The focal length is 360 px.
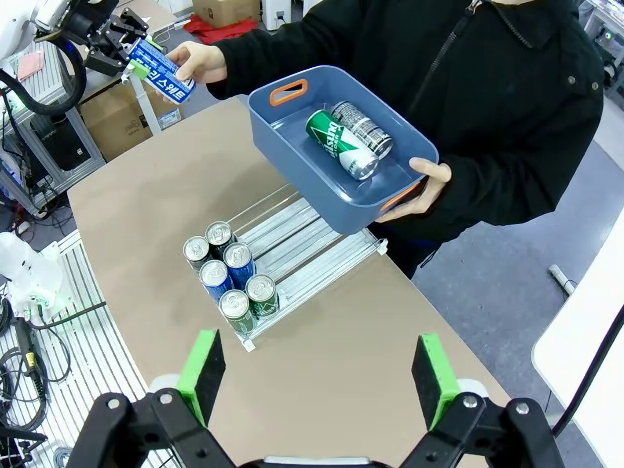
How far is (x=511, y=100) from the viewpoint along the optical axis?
1.678 ft

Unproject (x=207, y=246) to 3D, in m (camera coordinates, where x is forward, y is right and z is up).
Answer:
(0.669, -0.200, -0.023)

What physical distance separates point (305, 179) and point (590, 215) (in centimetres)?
244.1

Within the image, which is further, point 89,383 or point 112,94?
point 112,94

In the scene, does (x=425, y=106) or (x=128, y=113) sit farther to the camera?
(x=128, y=113)

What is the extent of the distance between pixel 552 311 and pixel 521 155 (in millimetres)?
1599

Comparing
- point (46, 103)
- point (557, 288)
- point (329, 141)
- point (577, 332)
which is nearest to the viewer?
point (329, 141)

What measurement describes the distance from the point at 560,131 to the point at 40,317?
1297 mm

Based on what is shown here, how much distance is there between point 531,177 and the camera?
558 mm

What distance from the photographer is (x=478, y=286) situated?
175.7cm

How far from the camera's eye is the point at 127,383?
76.9 centimetres

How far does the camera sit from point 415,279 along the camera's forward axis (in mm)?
1763

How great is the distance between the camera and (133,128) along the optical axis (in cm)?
190.0

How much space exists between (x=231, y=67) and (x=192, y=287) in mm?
468

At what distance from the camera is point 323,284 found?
76.6 centimetres

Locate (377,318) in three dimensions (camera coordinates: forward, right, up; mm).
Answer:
(734, 138, -177)

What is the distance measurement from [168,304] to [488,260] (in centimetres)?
168.9

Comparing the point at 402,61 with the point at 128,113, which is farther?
the point at 128,113

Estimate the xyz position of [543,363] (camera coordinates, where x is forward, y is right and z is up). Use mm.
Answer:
(685, 546, -301)

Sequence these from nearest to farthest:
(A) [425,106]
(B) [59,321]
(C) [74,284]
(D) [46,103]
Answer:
(A) [425,106]
(B) [59,321]
(C) [74,284]
(D) [46,103]

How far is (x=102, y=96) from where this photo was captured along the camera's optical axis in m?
1.780

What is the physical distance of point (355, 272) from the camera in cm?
78.5

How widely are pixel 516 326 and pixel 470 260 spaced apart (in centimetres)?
44.5
